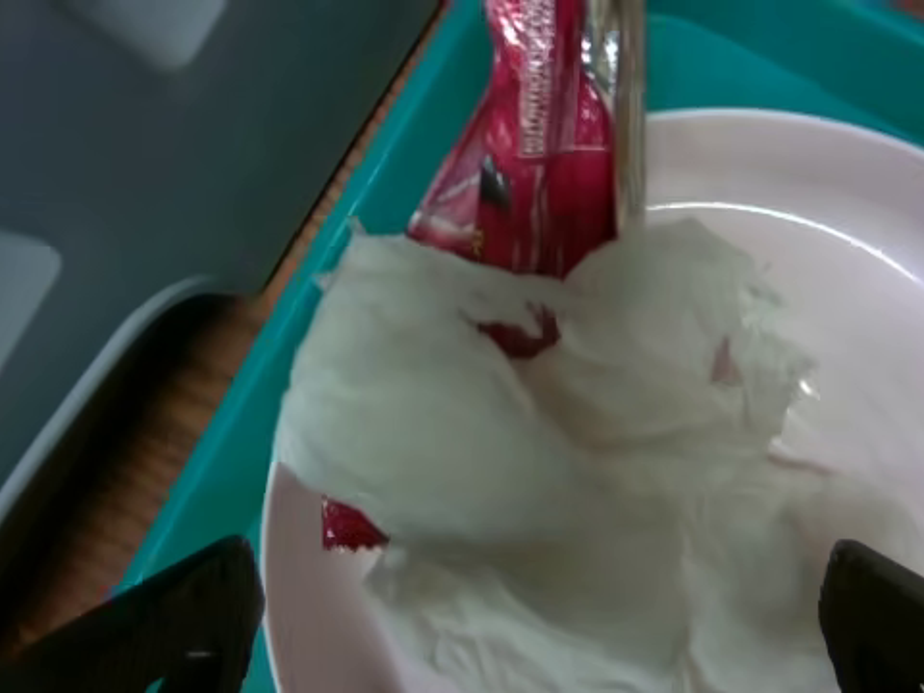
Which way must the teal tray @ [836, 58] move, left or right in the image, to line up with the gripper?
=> Left
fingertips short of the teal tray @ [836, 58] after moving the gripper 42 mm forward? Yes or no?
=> Yes
